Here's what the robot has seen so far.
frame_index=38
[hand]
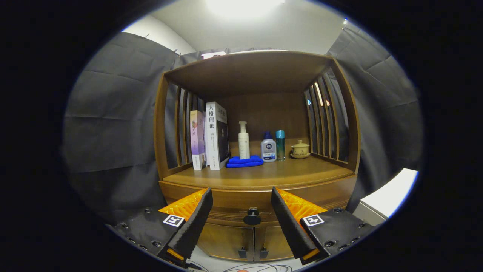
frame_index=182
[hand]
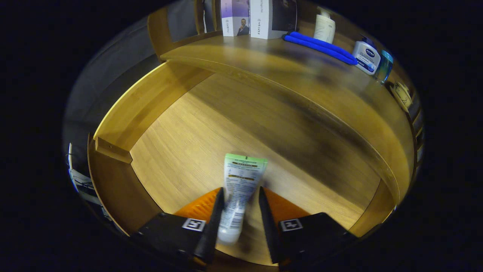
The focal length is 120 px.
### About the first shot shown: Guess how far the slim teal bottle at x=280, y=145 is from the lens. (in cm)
~49.0cm

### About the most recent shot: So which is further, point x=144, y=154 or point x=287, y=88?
Point x=144, y=154

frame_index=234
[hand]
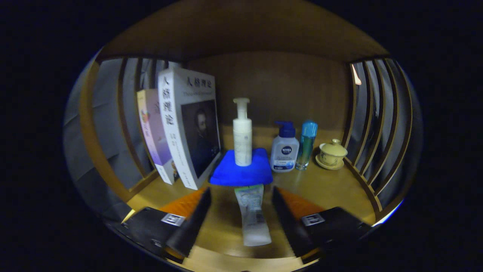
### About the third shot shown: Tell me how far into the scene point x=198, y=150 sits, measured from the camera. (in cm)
~23.6cm

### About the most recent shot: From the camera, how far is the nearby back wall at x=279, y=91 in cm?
~30.0cm

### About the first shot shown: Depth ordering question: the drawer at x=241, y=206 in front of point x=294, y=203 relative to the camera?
Nope

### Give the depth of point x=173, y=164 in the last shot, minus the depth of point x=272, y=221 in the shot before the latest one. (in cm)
17.6cm

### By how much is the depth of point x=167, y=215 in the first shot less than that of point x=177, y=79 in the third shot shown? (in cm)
8.4cm

